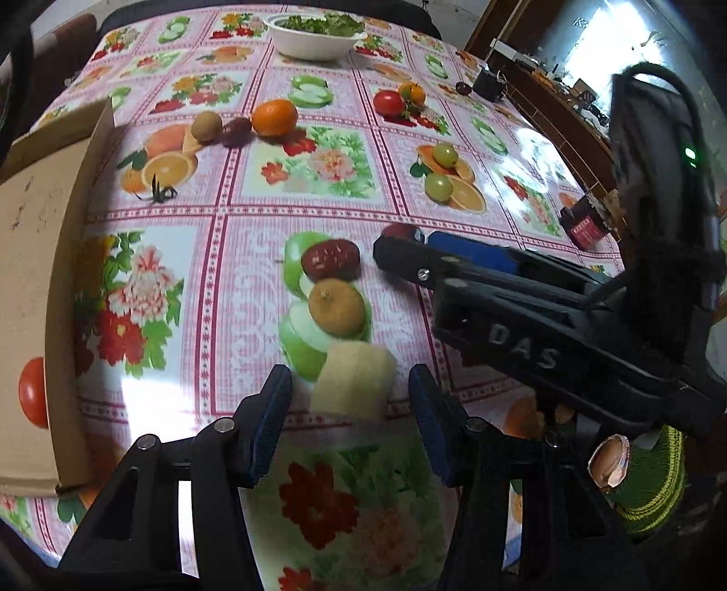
**Question:** I wonder if pixel (435, 499) is further away from the camera than pixel (317, 185).
**Answer:** No.

**Question:** depth from camera for pixel (346, 142)
Use centimeters. Tell me briefly.
**Answer:** Roughly 21.2 centimeters from the viewpoint.

**Question:** Check if pixel (424, 318) is closer to camera than pixel (250, 388).
**Answer:** No.

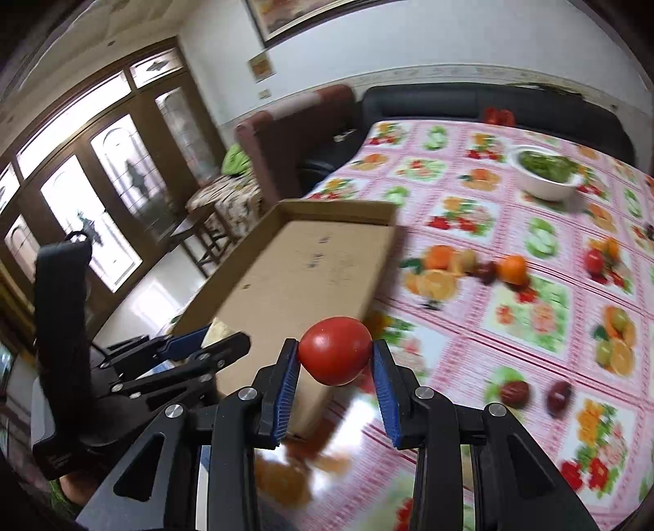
**Question:** I wonder if pixel (320, 148) is further away from the camera than pixel (263, 118).
**Answer:** Yes.

**Question:** depth from camera for pixel (139, 293)
Use centimeters. Tell me briefly.
**Answer:** Roughly 220.2 centimeters from the viewpoint.

**Question:** Check if pixel (199, 439) is closer to camera than pixel (132, 266).
**Answer:** Yes.

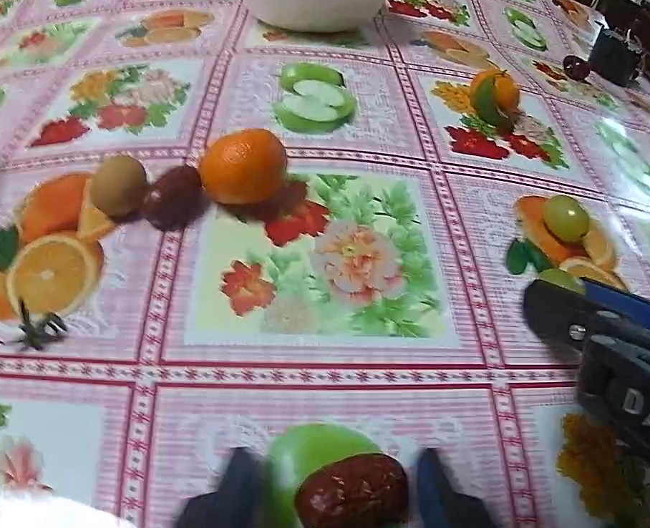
**Question:** I wonder if pixel (579, 237) is further away from the camera than pixel (265, 78).
**Answer:** No.

**Question:** depth from camera for pixel (359, 170)
Use centimeters. Tell me briefly.
**Answer:** Roughly 21.3 centimeters from the viewpoint.

**Question:** Check if pixel (609, 140) is closer to camera than pixel (585, 192).
**Answer:** No.

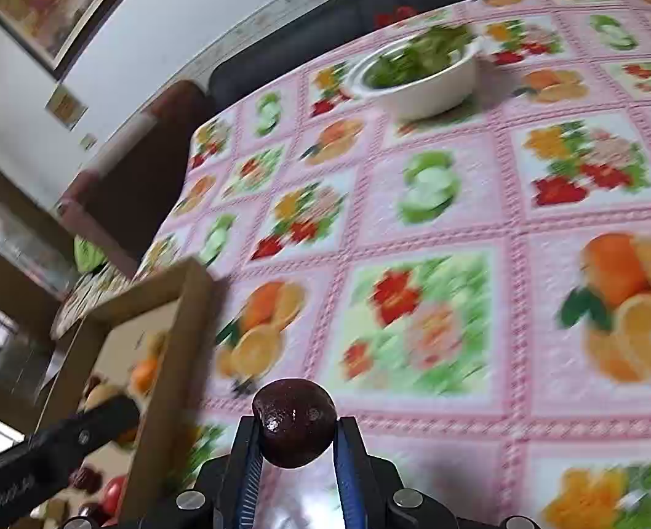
**Question:** I wonder if pixel (45, 187) is further away from the camera than pixel (589, 219).
**Answer:** Yes.

**Question:** depth from camera for pixel (440, 45)
Use centimeters. Tell me briefly.
**Answer:** Roughly 30.6 centimeters from the viewpoint.

**Question:** Check if pixel (280, 478) is closer to camera than pixel (572, 89).
**Answer:** Yes.

